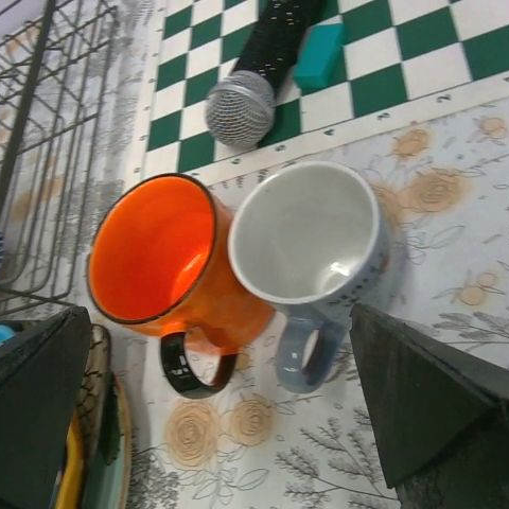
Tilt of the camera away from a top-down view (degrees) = 36 deg
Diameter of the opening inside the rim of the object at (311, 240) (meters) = 0.063 metres
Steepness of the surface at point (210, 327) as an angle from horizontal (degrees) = 87 deg
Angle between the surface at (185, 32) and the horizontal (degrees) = 0 deg
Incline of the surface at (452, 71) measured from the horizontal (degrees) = 0 deg
